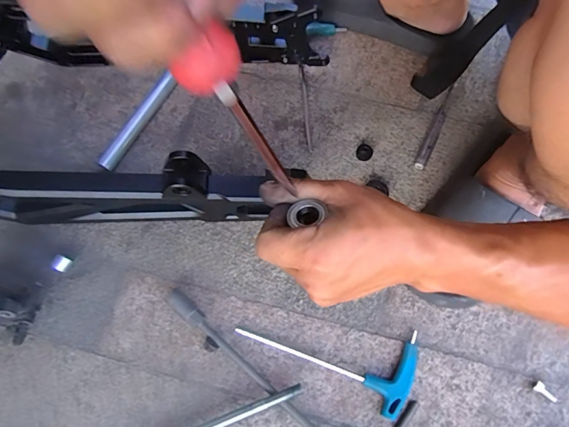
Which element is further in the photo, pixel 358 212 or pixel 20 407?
pixel 20 407

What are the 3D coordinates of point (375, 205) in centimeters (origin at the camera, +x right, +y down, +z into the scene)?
(5.8, -0.5, 25.0)

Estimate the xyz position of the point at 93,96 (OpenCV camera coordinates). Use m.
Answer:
(-0.258, -0.158, 0.543)

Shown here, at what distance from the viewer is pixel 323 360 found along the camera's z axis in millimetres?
437

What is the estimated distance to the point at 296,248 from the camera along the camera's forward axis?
23.6 centimetres

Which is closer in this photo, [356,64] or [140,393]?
[140,393]

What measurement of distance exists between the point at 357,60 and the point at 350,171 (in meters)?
0.172

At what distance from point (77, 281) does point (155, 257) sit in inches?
3.58

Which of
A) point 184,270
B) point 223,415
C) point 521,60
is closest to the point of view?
point 521,60

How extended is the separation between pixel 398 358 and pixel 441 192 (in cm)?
20.1

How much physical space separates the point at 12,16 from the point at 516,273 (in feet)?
1.916

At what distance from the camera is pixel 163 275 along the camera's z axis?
1.536 feet

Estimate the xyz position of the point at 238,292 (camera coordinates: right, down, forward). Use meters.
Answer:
(-0.052, 0.092, 0.462)

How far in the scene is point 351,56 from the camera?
0.562 metres

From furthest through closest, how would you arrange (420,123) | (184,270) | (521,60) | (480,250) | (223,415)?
(420,123) > (184,270) > (223,415) > (480,250) > (521,60)

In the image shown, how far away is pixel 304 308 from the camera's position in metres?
0.456

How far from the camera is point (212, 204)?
0.433 meters

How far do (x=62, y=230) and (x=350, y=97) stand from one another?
0.405 meters

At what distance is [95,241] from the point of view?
0.484 meters

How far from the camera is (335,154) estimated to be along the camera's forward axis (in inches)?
20.36

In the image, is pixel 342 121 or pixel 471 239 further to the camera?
pixel 342 121

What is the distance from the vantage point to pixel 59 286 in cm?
46.4

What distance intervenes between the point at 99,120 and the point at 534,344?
0.597 metres
